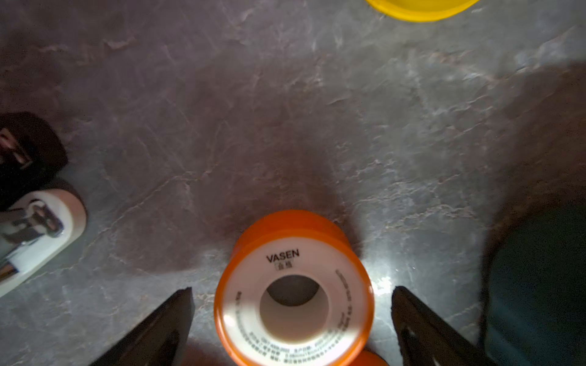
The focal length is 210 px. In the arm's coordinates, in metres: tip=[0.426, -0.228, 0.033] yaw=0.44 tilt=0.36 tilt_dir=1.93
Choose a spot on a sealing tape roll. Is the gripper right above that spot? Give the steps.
Sealing tape roll: pixel (316, 333)
Spot straight below the gripper: (289, 274)
Gap right in the image ≈ 0.011 m
Gap up in the image ≈ -0.016 m
Image right, in the arm's axes = (cos(yaw), sin(yaw)) = (cos(0.44), sin(0.44)) = (0.905, 0.426)
Image up, in the arm's axes = (-sin(yaw), cos(yaw)) = (-0.426, 0.905)
Move = gap right × image right + gap up × image up = 0.011 × (0.905, 0.426) + (-0.016) × (-0.426, 0.905) = (0.017, -0.010) m
New position = tip + move = (0.426, -0.228) + (0.017, -0.010) = (0.443, -0.238) m
Length of the move = √(0.017² + (-0.010)²) = 0.01972 m
Lined up (within 0.02 m)? 0.01972 < 0.02, so yes
